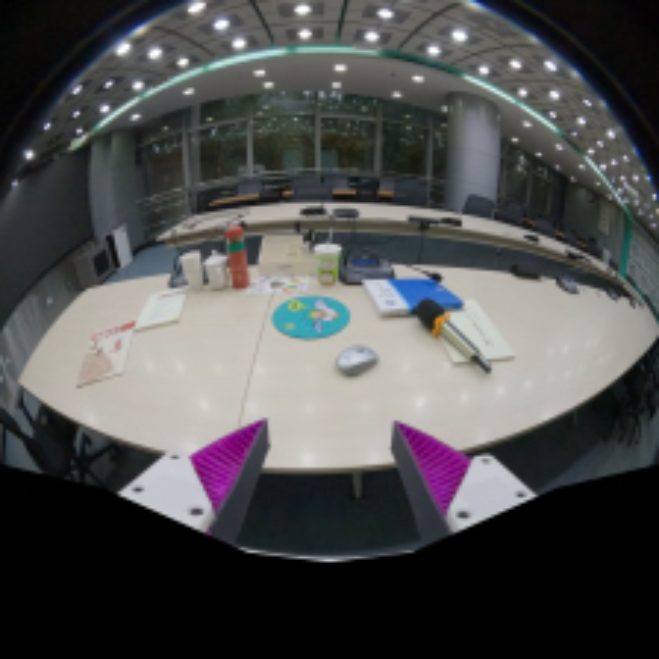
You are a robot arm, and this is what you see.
Input: Find the distance between the table at column 207, row 369 and the camera. Give it in mm. Number only.
Output: 551
Input: the depth at point column 401, row 119, in mm? Number only.
Output: 3996
Input: Which object has the greater depth, point column 369, row 286 or point column 525, row 348?
Output: point column 369, row 286
Input: Of the two, point column 395, row 498 and point column 401, row 166, which is closest to the camera?
Output: point column 395, row 498
